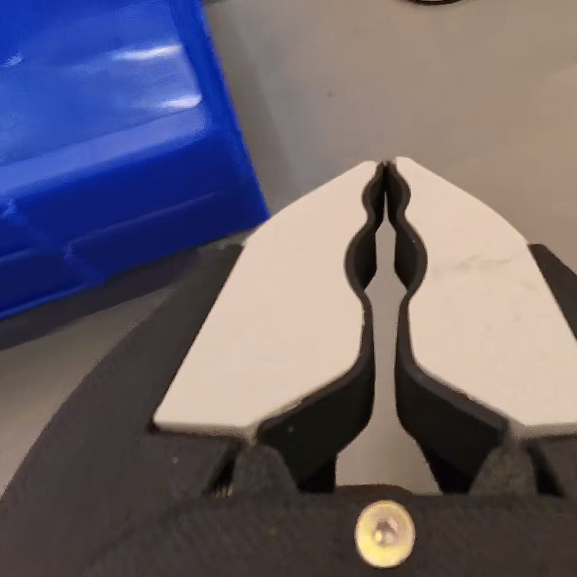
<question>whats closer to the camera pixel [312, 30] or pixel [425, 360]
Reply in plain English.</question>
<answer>It's pixel [425, 360].</answer>
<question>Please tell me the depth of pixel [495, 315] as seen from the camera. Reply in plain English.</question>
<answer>Its depth is about 75 millimeters.</answer>
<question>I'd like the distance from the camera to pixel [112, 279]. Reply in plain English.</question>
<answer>I'd estimate 224 millimeters.</answer>
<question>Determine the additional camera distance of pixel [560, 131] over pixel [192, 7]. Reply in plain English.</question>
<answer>It's 72 millimeters farther away.</answer>
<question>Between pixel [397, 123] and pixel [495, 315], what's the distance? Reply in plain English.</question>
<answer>Roughly 173 millimeters.</answer>
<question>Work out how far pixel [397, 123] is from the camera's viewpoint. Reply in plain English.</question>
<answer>Looks like 223 millimeters.</answer>
